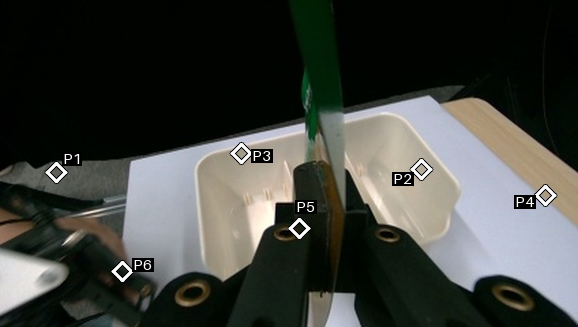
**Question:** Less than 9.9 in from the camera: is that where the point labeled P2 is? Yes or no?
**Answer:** No.

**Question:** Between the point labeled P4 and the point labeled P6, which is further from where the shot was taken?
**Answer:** The point labeled P4.

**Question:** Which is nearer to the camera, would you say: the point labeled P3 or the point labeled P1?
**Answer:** The point labeled P3.

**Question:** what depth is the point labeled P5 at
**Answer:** 2.9 in.

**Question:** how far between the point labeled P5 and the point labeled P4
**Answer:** 18.4 in.

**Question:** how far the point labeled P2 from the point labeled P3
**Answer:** 7.6 in.

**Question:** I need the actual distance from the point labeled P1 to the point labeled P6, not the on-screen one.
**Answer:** 61.5 in.

